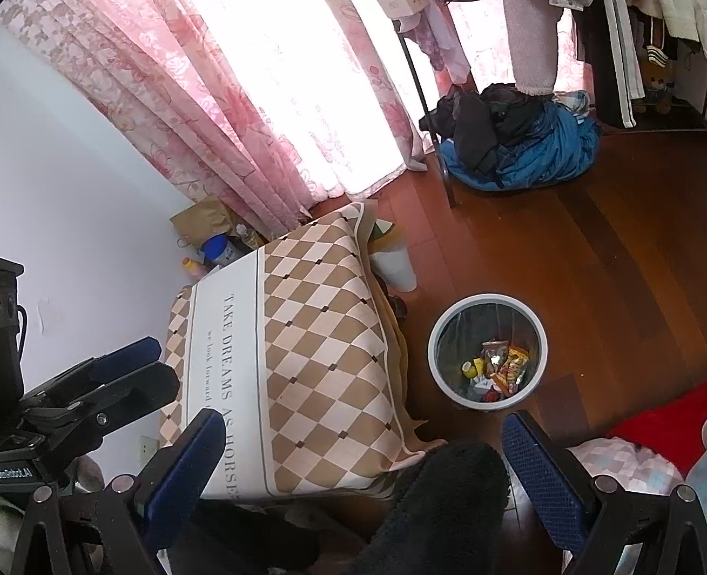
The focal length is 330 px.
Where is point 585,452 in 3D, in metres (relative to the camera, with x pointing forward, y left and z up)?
(0.390, -0.375, -0.257)

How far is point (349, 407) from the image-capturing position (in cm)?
51.0

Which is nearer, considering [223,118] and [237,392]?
[237,392]

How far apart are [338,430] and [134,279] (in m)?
1.11

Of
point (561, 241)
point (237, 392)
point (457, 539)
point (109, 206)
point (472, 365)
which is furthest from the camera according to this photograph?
point (109, 206)

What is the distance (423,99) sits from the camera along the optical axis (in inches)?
40.27

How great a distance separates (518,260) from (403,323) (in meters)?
0.43

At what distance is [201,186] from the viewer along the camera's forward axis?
1374 millimetres

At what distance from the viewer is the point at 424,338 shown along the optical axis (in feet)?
3.26

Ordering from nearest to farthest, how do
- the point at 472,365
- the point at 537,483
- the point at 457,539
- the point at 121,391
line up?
the point at 537,483 < the point at 121,391 < the point at 457,539 < the point at 472,365

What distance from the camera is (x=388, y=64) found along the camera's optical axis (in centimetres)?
96.9

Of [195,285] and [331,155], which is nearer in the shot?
[195,285]

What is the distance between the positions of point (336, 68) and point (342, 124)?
0.22 m

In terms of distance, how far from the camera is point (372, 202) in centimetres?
85.3

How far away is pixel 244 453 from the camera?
54.5 centimetres

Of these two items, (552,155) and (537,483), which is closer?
(537,483)

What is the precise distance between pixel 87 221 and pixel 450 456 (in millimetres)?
1387

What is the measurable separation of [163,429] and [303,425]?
1.385 feet

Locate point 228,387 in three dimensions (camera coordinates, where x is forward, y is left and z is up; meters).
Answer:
(0.640, 0.264, -0.204)

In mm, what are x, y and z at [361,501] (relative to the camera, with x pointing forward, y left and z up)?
(806, -19, -603)

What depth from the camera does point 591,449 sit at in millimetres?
381

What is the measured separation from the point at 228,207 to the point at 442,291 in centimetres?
98.7

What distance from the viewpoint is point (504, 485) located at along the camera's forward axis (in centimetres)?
34.7
